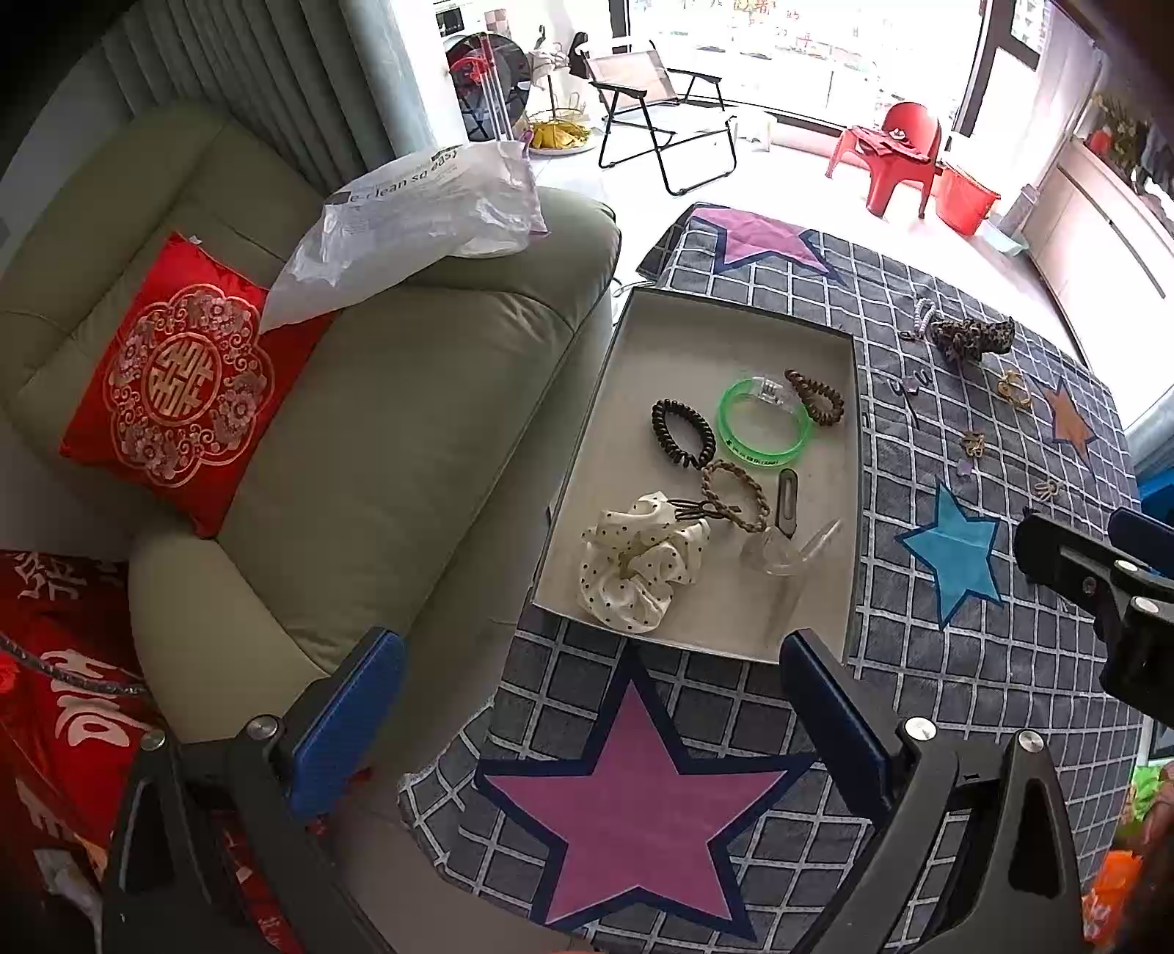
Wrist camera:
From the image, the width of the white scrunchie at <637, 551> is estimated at 3.2 in.
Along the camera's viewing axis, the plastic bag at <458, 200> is 20.0 in out.
